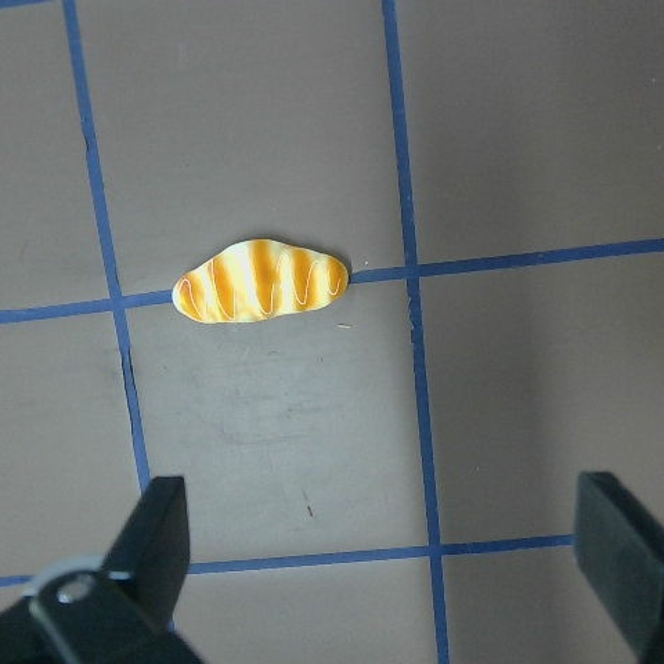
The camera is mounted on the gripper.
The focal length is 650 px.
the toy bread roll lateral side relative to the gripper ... Left
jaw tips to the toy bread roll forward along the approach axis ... 0.333 m
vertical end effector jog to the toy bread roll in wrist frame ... Up: 0.008 m
